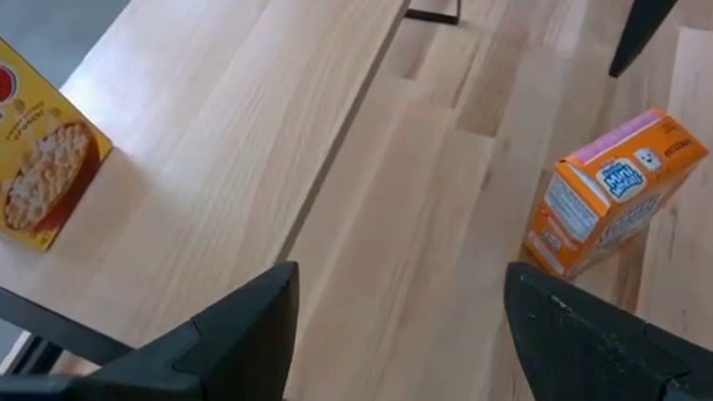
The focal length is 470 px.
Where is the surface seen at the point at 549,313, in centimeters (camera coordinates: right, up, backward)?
(3.5, -2.1, -8.5)

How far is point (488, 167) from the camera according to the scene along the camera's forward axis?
1.330ft

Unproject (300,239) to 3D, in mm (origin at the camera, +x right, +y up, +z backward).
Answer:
(-47, -33, -401)

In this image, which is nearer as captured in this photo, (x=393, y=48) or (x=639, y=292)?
(x=639, y=292)

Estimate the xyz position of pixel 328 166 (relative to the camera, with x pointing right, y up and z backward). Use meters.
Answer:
(-0.015, 0.019, -0.261)

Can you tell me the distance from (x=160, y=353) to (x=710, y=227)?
0.415m

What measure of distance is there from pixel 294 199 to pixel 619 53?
0.183 m

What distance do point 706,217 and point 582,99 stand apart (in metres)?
0.141

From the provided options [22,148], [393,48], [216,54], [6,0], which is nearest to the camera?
[22,148]

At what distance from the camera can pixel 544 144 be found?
0.407 metres

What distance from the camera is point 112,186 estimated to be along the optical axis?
10.54 inches

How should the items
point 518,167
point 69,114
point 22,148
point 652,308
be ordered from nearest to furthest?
point 22,148
point 69,114
point 652,308
point 518,167

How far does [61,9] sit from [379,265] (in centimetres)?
229.2

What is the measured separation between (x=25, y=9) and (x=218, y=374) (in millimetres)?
2636

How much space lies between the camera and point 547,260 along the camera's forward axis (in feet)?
1.111

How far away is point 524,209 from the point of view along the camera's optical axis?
0.382m

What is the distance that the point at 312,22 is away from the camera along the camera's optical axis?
0.307 meters

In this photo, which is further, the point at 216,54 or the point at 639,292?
the point at 639,292

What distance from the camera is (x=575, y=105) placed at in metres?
0.422

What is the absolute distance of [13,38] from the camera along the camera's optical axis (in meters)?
2.006

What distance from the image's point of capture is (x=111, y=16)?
1977 mm

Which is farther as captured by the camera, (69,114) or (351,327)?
(351,327)

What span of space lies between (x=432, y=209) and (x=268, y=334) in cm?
32.3
